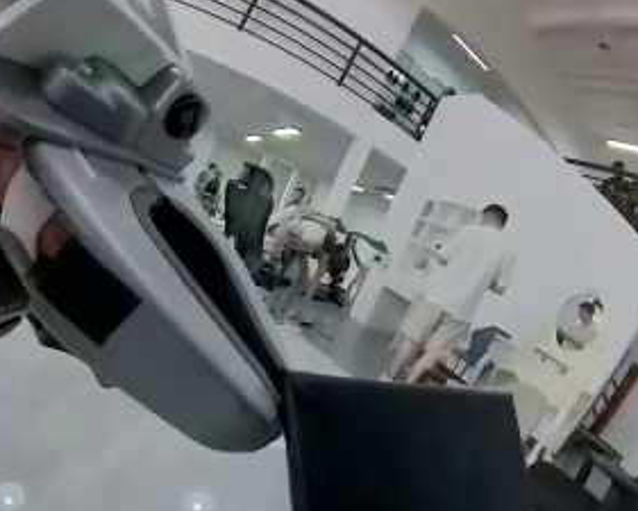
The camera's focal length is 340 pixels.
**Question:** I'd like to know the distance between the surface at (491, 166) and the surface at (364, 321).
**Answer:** Just about 2.61 m.

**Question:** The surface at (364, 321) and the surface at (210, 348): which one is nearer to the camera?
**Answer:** That's the surface at (210, 348).

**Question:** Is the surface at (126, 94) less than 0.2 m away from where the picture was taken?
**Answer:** yep

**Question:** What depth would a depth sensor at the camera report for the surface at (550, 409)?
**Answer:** Approximately 2.36 m.

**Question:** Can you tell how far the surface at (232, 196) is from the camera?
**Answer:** Somewhere near 2.43 m.

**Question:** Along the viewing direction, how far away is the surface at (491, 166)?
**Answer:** 4.27 m or so.

